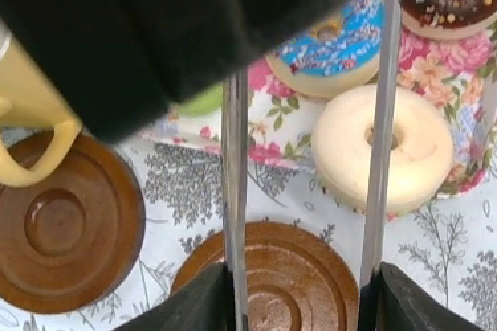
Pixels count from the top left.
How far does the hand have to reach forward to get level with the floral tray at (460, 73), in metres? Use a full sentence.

For the fingertips to be even with the floral tray at (460, 73), the arm must advance 0.160 metres.

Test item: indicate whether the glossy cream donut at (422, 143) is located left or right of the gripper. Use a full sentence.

Compared with the jaws, the glossy cream donut at (422, 143) is off to the right.

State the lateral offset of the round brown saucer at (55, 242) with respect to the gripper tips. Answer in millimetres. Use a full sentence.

Laterally, the round brown saucer at (55, 242) lies away from the gripper tips by 149 millimetres left.

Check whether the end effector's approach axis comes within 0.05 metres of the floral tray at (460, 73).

nope

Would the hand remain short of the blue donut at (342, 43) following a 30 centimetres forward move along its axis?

nope

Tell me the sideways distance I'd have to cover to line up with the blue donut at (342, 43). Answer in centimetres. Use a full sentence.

Lining my fingers up with the blue donut at (342, 43) takes a sideways move of 1.9 centimetres right.

